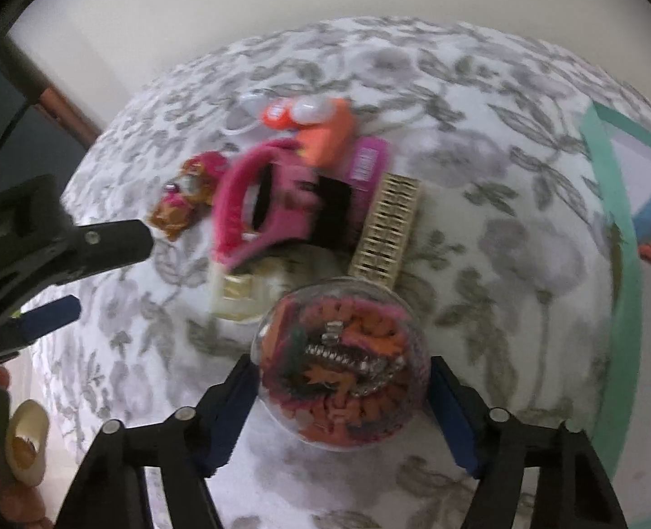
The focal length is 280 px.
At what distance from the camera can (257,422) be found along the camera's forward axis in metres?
0.130

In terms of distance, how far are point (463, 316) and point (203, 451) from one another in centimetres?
12.3

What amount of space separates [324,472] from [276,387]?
6.1 cm

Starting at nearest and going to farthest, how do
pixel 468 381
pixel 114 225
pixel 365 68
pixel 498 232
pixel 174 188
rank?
pixel 114 225 < pixel 468 381 < pixel 498 232 < pixel 174 188 < pixel 365 68

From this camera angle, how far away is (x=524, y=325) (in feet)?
0.362

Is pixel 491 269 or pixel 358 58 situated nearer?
pixel 491 269

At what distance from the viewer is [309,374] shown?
9.6 cm

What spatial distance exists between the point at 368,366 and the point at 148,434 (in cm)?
8.0

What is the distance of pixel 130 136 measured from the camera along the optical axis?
36.5 centimetres

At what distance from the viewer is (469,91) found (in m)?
0.179

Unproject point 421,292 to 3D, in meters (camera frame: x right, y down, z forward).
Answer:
(0.048, 0.014, 0.133)

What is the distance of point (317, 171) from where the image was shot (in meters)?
0.163

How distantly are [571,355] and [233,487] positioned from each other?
202 mm

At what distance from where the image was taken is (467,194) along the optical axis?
14.6cm

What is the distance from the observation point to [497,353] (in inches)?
4.34

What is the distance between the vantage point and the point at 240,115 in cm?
23.0

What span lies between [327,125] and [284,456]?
0.199 m

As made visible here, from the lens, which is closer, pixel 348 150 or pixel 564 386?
pixel 564 386

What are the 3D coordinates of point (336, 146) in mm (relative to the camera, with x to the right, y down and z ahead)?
(6, -77, 168)

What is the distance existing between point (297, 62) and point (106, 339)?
1.177 ft

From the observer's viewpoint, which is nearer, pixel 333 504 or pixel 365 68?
pixel 333 504

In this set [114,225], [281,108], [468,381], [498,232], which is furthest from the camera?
[281,108]

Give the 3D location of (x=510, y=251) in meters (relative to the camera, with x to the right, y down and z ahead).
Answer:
(0.099, -0.009, 0.126)
